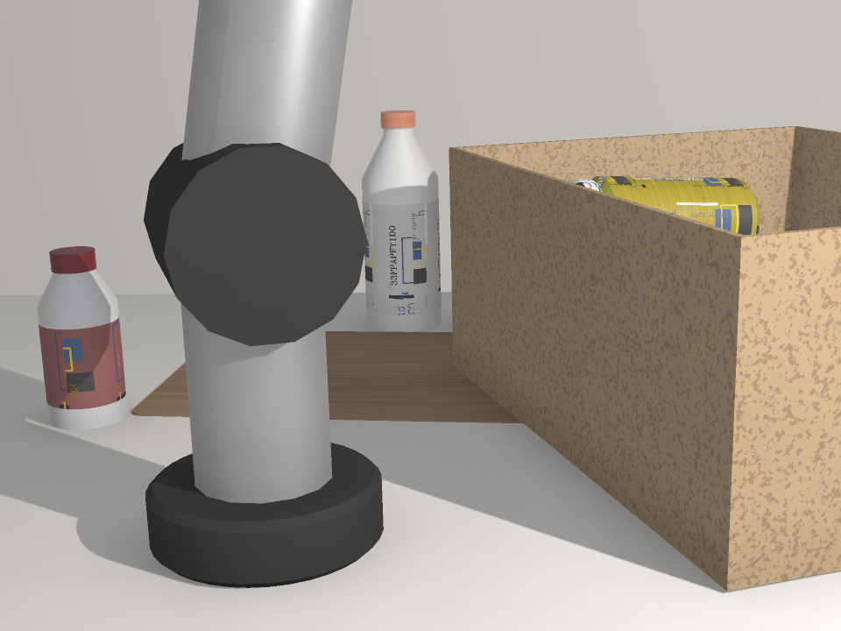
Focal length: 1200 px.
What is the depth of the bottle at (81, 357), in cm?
81.3
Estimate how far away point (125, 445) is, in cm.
78.7
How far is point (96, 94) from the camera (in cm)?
393.7
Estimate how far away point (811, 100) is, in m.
3.133
